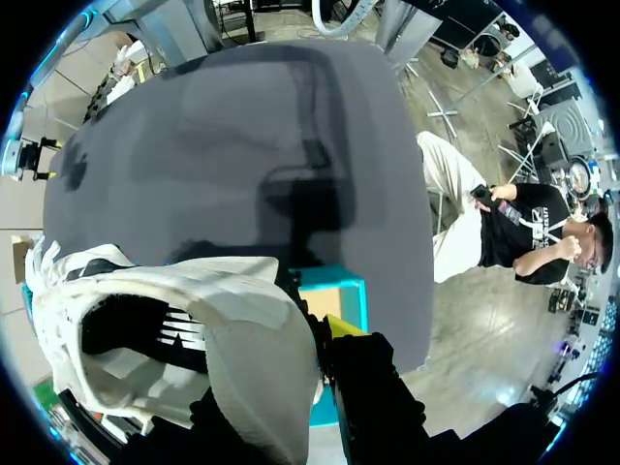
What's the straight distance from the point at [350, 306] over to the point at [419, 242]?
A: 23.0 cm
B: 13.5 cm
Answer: A
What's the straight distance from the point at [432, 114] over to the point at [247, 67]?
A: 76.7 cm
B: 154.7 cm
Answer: B
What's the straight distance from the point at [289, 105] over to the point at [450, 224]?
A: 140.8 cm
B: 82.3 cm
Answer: A
